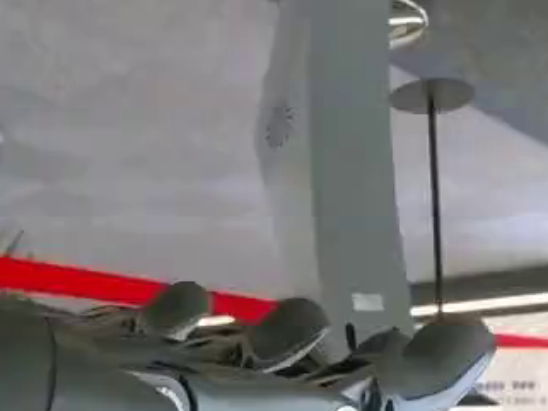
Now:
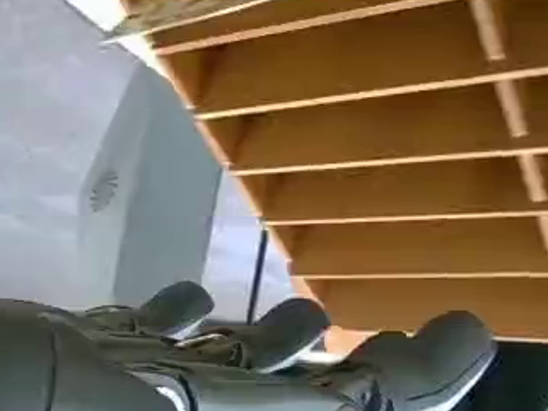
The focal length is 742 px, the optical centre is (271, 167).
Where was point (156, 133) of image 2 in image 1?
[321, 54]
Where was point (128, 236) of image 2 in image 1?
[318, 162]
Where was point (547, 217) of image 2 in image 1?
out of view
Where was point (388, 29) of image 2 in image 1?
out of view
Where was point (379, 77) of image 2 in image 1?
out of view
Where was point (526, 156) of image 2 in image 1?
out of view
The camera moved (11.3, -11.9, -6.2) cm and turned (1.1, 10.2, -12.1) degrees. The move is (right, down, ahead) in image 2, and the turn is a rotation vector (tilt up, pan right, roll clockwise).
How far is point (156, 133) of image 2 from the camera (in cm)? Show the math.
Same point in image 1: (321, 54)
Lens distortion: small
With the camera's turn undone = (321, 54) rotated by (-1.1, -10.2, 12.1) degrees = (211, 67)
Disparity in y = 67 − 133 = -66 px
Pixels from centre = 67 − 167 = -100 px
Depth = (focal length × move down − pixels from centre × move ahead) / disparity = (742 × (-11.9) − (-100) × (-6.2)) / (-66) = (-8829.8 − 620) / (-66) = -9449.8 / (-66) = 143.2 cm
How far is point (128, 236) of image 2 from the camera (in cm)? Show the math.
Same point in image 1: (318, 162)
Lens distortion: small
With the camera's turn undone = (318, 162) rotated by (-1.1, -10.2, 12.1) degrees = (185, 172)
Disparity in y = 172 − 236 = -64 px
Pixels from centre = 172 − 167 = 5 px
Depth = (focal length × move down − pixels from centre × move ahead) / disparity = (742 × (-11.9) − 5 × (-6.2)) / (-64) = (-8829.8 − (-31)) / (-64) = -8798.8 / (-64) = 137.5 cm
